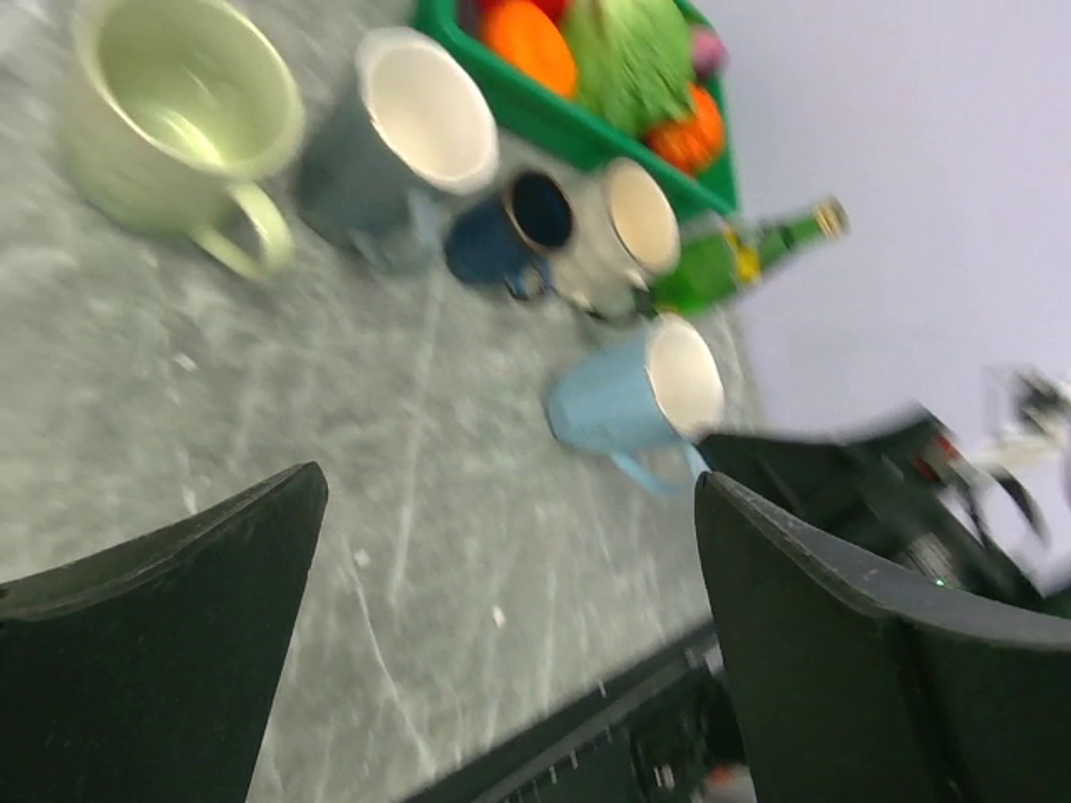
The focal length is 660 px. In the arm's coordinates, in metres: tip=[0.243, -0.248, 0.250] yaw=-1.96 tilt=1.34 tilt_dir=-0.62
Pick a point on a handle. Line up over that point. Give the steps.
Handle: at (258, 208)
Spot straight below the gripper: (172, 567)
Offset right in the picture ~ -0.019 m (as if seen from straight overhead; perspective puts the point's pixel right of the landing spot)
Offset up in the picture ~ 0.151 m
Picture right, in the arm's axes = (cos(yaw), sin(yaw)) = (cos(-1.96), sin(-1.96)) = (-0.379, -0.925)
Picture up, in the arm's axes = (-sin(yaw), cos(yaw)) = (0.925, -0.379)
Move = offset right * picture right + offset up * picture up = -0.019 * (-0.379, -0.925) + 0.151 * (0.925, -0.379) = (0.147, -0.040) m
Target = tip + move = (0.243, -0.248) + (0.147, -0.040) = (0.390, -0.288) m
Distance to move = sqrt(0.147**2 + (-0.040)**2) = 0.152 m
Lined up to begin with (within 0.02 m)? 0.152 >= 0.02, so no
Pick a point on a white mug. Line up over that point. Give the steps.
White mug: at (626, 243)
Spot straight below the gripper: (172, 567)
Offset right in the picture ~ 0.228 m
Offset up in the picture ~ 0.243 m
Picture right, in the arm's axes = (cos(yaw), sin(yaw)) = (cos(-1.96), sin(-1.96)) = (-0.379, -0.925)
Picture up, in the arm's axes = (-sin(yaw), cos(yaw)) = (0.925, -0.379)
Move = offset right * picture right + offset up * picture up = 0.228 * (-0.379, -0.925) + 0.243 * (0.925, -0.379) = (0.138, -0.303) m
Target = tip + move = (0.243, -0.248) + (0.138, -0.303) = (0.381, -0.551) m
Distance to move = sqrt(0.138**2 + (-0.303)**2) = 0.333 m
Lined up to begin with (within 0.02 m)? 0.333 >= 0.02, so no
